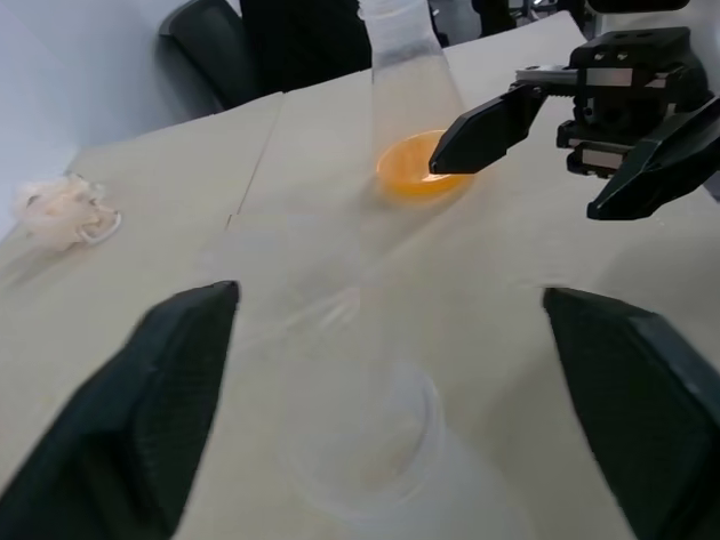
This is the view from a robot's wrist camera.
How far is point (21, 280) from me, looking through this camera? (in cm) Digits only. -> 51.2
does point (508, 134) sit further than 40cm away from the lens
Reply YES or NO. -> NO.
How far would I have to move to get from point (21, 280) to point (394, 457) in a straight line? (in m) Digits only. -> 0.501
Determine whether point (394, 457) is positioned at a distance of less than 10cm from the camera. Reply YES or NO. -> NO.
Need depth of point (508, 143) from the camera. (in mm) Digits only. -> 223
